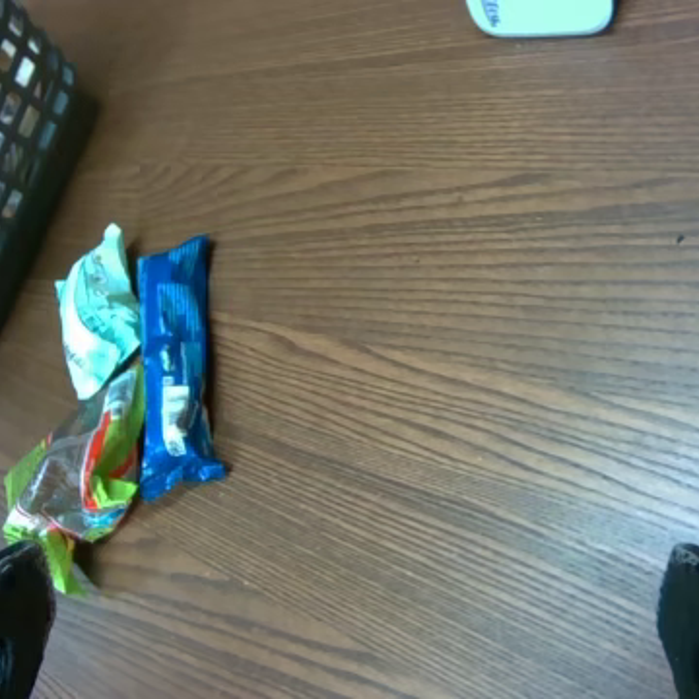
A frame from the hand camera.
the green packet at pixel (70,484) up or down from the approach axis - Down.
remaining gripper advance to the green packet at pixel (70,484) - 27 centimetres.
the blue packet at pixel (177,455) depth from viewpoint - 40 centimetres.
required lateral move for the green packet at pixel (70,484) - Left.
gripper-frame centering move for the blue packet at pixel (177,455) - Left: 11 centimetres / down: 16 centimetres.
